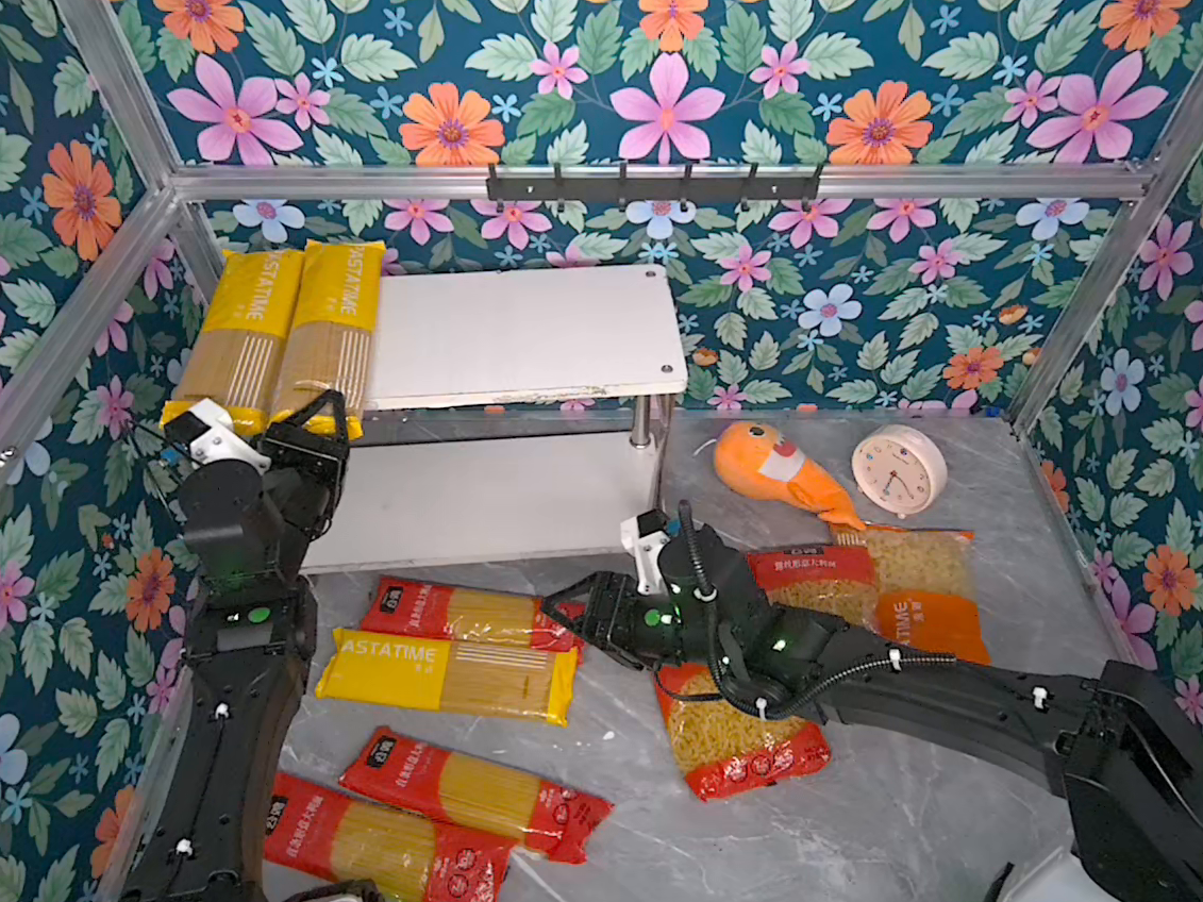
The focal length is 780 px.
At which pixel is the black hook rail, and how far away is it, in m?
(560, 190), 0.935 m
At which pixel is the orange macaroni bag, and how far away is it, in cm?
(924, 593), 98.3 cm
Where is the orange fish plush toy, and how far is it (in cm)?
(750, 453), 106.6 cm
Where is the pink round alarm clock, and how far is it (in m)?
(902, 468), 1.057 m
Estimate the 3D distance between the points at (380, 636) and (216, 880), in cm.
55.2
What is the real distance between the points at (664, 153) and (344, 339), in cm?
44.7
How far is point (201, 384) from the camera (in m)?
0.743
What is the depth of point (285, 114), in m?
0.894
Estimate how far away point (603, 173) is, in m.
0.943
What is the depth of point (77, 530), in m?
0.833
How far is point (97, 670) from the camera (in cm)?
86.7
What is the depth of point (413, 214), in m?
1.001
